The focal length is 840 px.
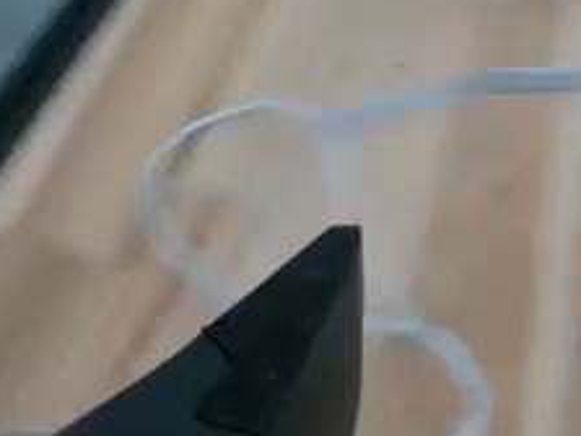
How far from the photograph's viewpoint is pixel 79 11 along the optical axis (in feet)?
1.096

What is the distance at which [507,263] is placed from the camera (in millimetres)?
297

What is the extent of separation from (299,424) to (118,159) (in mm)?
238

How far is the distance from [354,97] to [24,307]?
0.465 feet

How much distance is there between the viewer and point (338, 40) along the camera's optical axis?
1.136ft

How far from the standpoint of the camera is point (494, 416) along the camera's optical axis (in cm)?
26.4

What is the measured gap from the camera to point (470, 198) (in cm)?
31.0

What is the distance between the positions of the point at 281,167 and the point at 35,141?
0.083 metres

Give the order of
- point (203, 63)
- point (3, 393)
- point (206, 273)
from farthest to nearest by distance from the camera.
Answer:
point (203, 63) > point (206, 273) > point (3, 393)

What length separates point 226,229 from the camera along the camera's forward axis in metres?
0.288

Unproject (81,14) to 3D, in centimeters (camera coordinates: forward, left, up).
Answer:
(33.3, 8.0, 8.0)

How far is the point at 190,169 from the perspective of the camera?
300mm

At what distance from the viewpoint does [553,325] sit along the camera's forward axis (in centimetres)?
28.5

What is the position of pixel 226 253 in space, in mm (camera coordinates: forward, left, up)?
(283, 20, -11)

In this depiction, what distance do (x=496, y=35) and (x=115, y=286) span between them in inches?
7.88

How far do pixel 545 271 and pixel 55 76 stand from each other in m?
0.190

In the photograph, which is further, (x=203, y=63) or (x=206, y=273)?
(x=203, y=63)

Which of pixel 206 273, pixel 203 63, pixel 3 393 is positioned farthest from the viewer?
pixel 203 63

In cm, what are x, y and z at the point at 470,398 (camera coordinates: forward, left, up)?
(26.6, -5.7, -5.6)

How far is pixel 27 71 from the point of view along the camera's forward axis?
313 millimetres

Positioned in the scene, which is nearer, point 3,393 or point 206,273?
point 3,393

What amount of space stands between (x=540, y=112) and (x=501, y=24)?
0.052m
